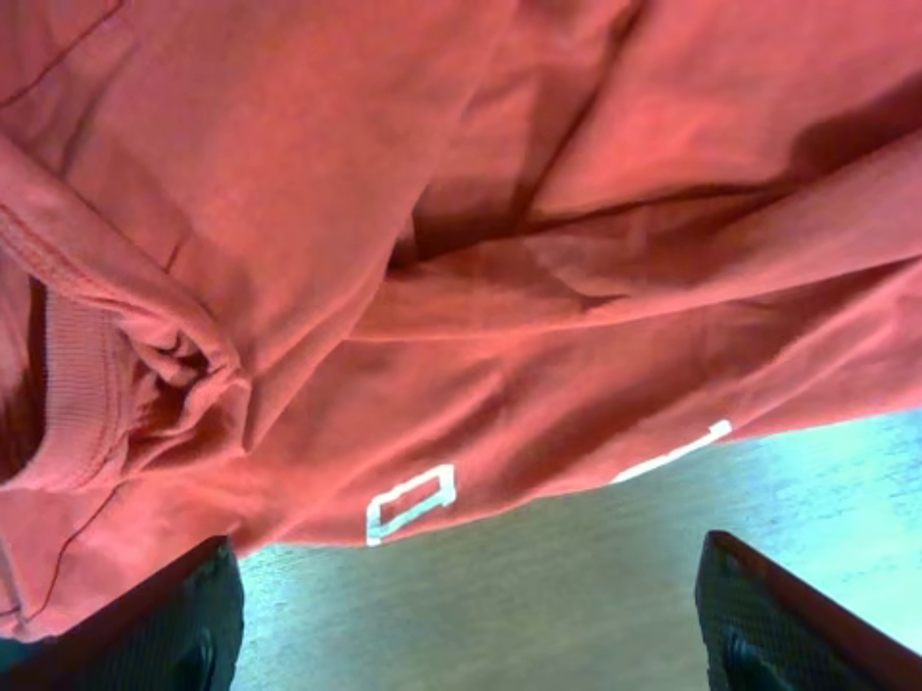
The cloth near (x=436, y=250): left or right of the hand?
left

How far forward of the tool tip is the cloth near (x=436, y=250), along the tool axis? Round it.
5 inches

